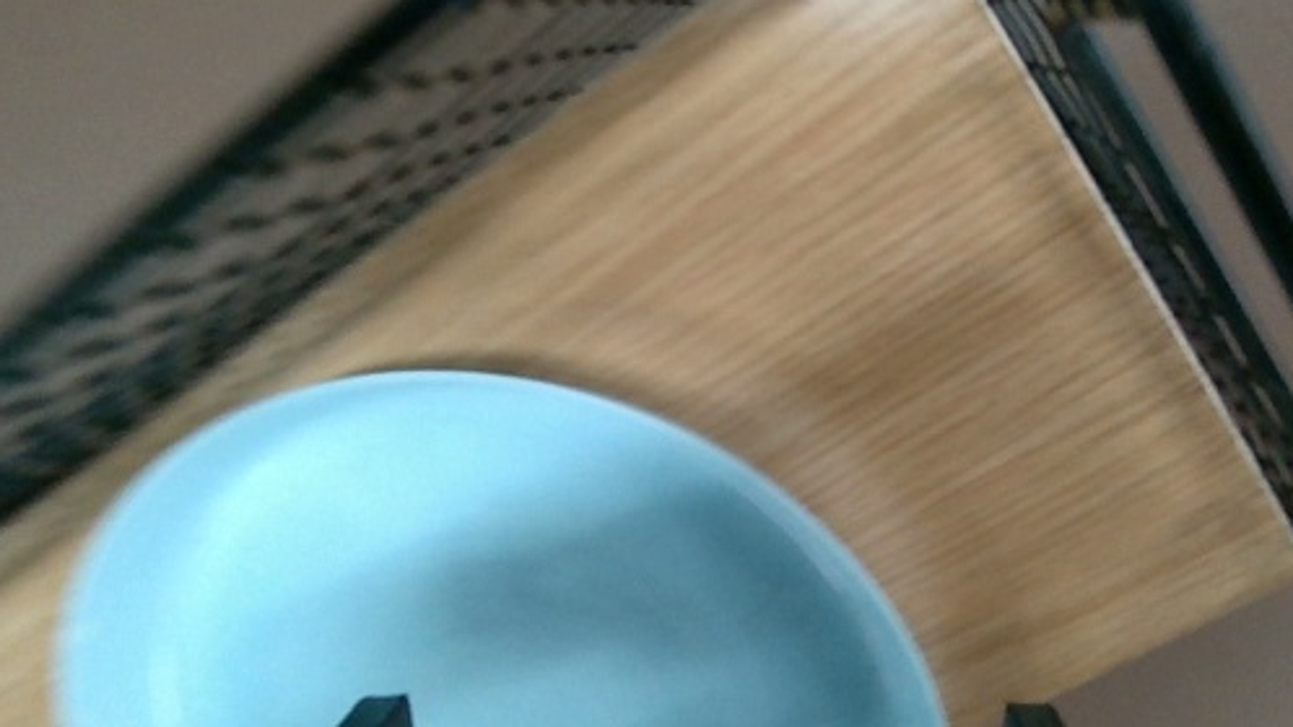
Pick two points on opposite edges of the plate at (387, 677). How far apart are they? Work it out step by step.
True span ≈ 17.4 cm
Edge pixels: (61, 677), (930, 677)
Span in pixels = 930 - 61 = 869 px
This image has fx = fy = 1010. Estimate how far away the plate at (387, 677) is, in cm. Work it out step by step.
Distance = focal length × true span / span in pixels = 1010 × 17.4 / 869 = 20.2 cm
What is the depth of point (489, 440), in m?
0.188
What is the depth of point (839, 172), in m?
0.176
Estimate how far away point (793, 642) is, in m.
0.197
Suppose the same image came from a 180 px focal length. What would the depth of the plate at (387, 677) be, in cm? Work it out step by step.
Distance = focal length × true span / span in pixels = 180 × 17.4 / 869 = 3.6 cm
